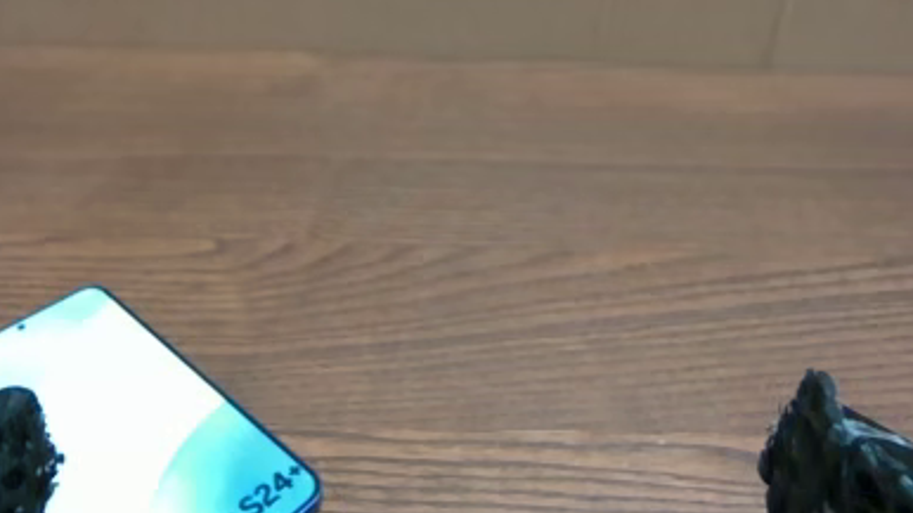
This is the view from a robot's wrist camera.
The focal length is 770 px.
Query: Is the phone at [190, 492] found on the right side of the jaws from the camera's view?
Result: nope
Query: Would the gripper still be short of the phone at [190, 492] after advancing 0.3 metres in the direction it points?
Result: nope
